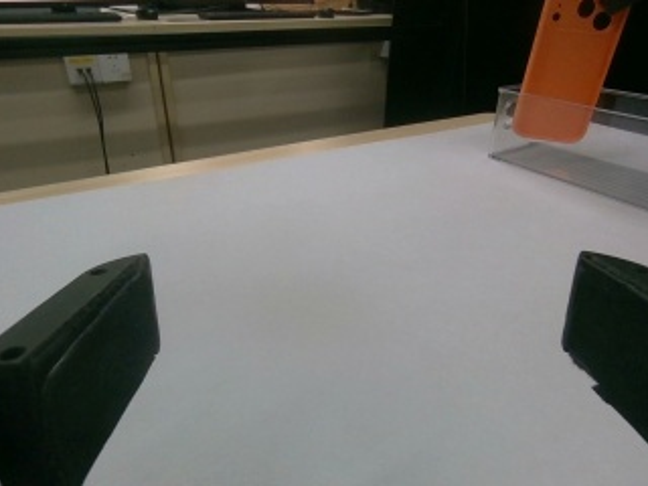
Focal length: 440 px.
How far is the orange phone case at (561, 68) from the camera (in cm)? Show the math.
Physical size ≈ 7.2 cm
Edges: (530, 59), (601, 80)
Size in pixels = √((601 − 530)² + (80 − 59)²) = 74 px
Distance = focal length × physical size ÷ size in pixels = 440 × 7.2 ÷ 74 = 42.8 cm
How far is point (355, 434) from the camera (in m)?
0.182
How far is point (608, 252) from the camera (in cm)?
31.3
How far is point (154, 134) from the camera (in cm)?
144.7
